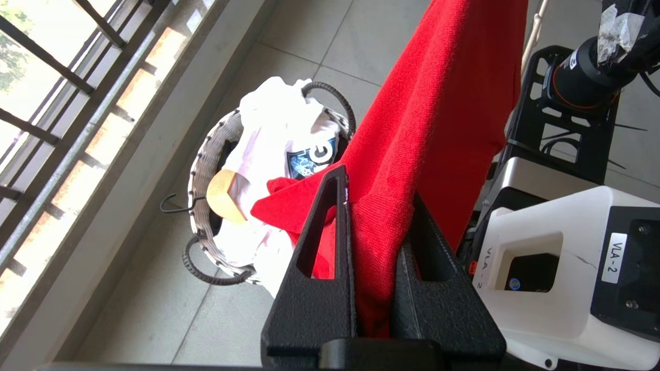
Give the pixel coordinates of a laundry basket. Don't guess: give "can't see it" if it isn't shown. (198,170)
